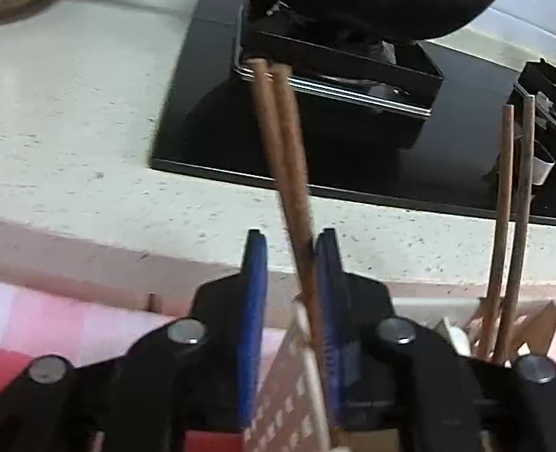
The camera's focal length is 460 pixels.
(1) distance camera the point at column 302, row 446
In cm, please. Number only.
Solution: 15.8
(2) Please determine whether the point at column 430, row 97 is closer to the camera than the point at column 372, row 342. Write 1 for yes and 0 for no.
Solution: 0
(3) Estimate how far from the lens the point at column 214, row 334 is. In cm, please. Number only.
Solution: 9.0
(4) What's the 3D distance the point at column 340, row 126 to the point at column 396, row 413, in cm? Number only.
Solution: 34.5
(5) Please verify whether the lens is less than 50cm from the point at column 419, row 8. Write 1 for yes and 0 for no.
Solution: 1
